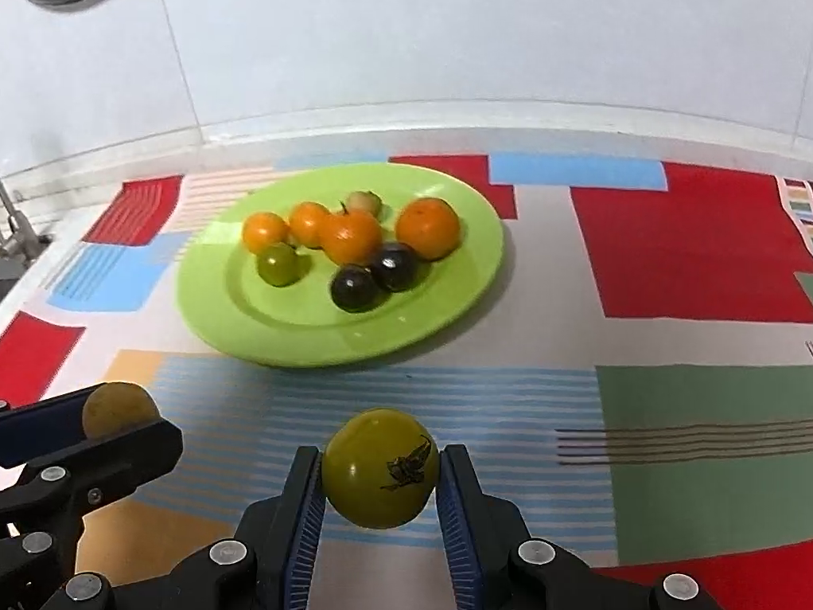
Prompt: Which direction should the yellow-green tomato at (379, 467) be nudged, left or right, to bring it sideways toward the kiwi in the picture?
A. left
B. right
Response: A

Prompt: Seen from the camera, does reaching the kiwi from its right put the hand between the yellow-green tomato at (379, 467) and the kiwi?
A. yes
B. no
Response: A

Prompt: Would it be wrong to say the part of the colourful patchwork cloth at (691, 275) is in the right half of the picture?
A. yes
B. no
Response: B

